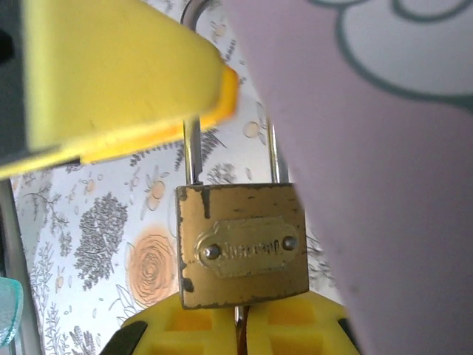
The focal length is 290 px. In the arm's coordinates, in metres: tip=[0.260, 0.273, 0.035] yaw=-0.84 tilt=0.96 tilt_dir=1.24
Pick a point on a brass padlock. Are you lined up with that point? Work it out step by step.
Brass padlock: at (242, 249)
Going straight down, the gripper lands at: (275, 286)
Gap right in the image ≈ 0.020 m (measured in the arm's xy plane; from this camera angle, the point appears left of the landing spot)
Gap up in the image ≈ 0.007 m
Image right, in the arm's axes = (cos(yaw), sin(yaw)) = (cos(-0.84), sin(-0.84)) = (0.667, -0.745)
Image up, in the arm's axes = (-sin(yaw), cos(yaw)) = (0.745, 0.667)
Move = gap right × image right + gap up × image up = 0.020 × (0.667, -0.745) + 0.007 × (0.745, 0.667) = (0.019, -0.010) m
Target = tip + move = (0.260, 0.273) + (0.019, -0.010) = (0.279, 0.263) m
Length of the move = √(0.019² + (-0.010)²) = 0.021 m
Lined up (within 0.02 m)? 0.021 ≥ 0.02, so no
